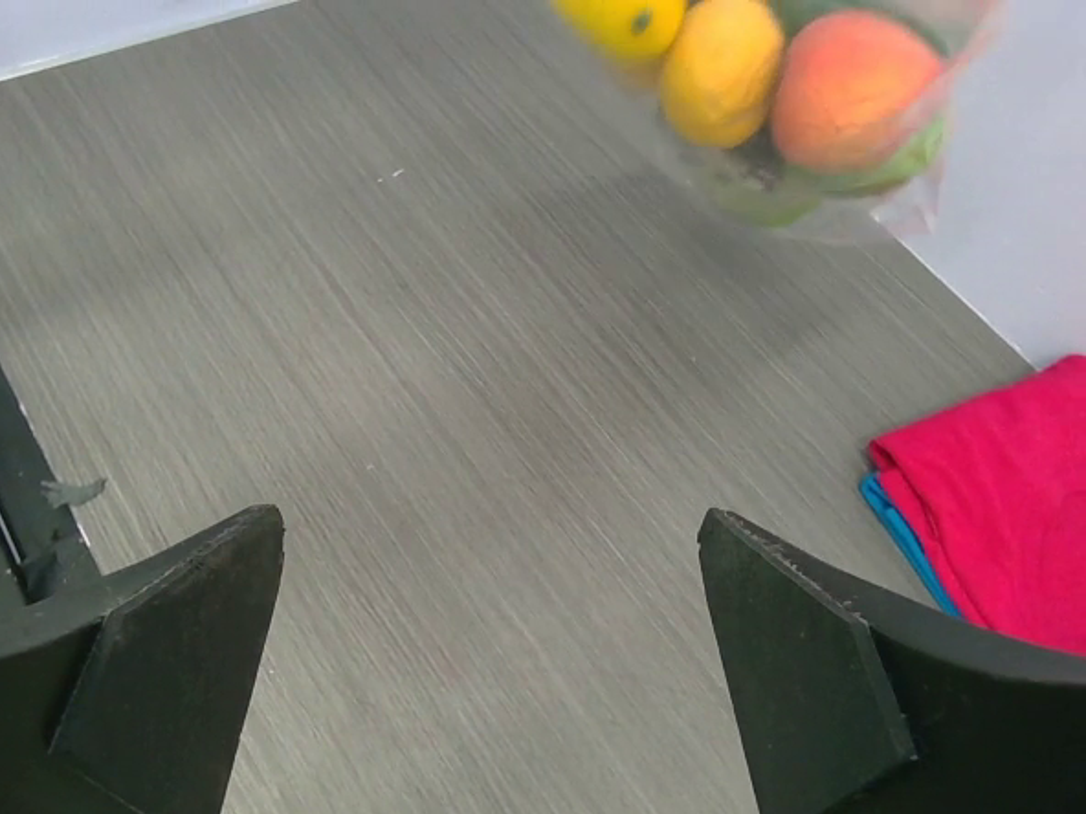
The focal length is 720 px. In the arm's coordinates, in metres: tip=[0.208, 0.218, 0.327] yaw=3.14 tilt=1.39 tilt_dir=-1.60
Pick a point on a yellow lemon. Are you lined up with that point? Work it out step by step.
Yellow lemon: pixel (721, 68)
Spot straight below the gripper: (426, 726)
Offset right in the image ~ 0.105 m
Offset up in the image ~ 0.239 m
Image right, in the arm's axes = (cos(yaw), sin(yaw)) = (cos(3.14), sin(3.14)) = (-1.000, 0.002)
Image up, in the arm's axes = (-sin(yaw), cos(yaw)) = (-0.002, -1.000)
Move = offset right * image right + offset up * image up = 0.105 * (-1.000, 0.002) + 0.239 * (-0.002, -1.000) = (-0.105, -0.239) m
New position = tip + move = (0.208, 0.218) + (-0.105, -0.239) = (0.103, -0.021) m
Length of the move = sqrt((-0.105)**2 + (-0.239)**2) = 0.261 m
Lined up (within 0.02 m)? 0.261 >= 0.02, so no
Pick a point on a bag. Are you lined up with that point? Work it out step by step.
Bag: pixel (802, 110)
Spot straight below the gripper: (426, 726)
Offset right in the image ~ 0.137 m
Offset up in the image ~ 0.216 m
Image right, in the arm's axes = (cos(yaw), sin(yaw)) = (cos(3.14), sin(3.14)) = (-1.000, 0.002)
Image up, in the arm's axes = (-sin(yaw), cos(yaw)) = (-0.002, -1.000)
Move = offset right * image right + offset up * image up = 0.137 * (-1.000, 0.002) + 0.216 * (-0.002, -1.000) = (-0.137, -0.216) m
New position = tip + move = (0.208, 0.218) + (-0.137, -0.216) = (0.071, 0.002) m
Length of the move = sqrt((-0.137)**2 + (-0.216)**2) = 0.256 m
Lined up (within 0.02 m)? 0.256 >= 0.02, so no
